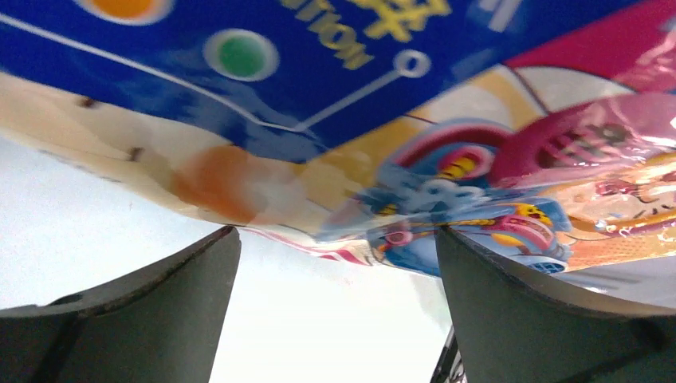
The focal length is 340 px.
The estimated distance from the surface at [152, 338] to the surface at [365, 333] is 28 centimetres.
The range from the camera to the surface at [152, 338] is 8 centimetres.
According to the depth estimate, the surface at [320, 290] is 29 centimetres from the camera.
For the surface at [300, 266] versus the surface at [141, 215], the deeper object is the surface at [300, 266].
